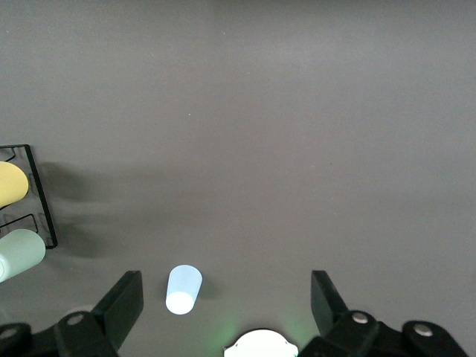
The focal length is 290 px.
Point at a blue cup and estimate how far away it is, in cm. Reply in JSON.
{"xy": [184, 288], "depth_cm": 59.1}
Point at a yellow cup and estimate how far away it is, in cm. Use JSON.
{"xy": [11, 185], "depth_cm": 48.9}
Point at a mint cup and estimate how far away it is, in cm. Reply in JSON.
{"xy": [18, 252], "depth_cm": 49.1}
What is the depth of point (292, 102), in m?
0.558
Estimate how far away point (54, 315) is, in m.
0.690
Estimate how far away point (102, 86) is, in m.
0.534
